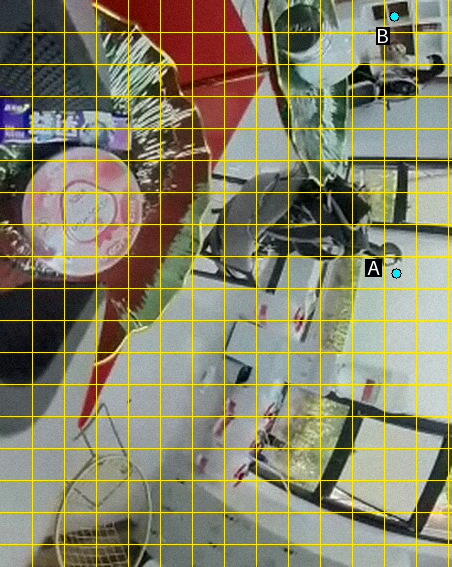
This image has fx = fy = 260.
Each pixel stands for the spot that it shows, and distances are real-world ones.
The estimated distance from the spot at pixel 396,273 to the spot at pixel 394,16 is 290 centimeters.
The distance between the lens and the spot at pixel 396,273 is 234 centimeters.
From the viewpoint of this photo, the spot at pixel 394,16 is 150 centimeters away.
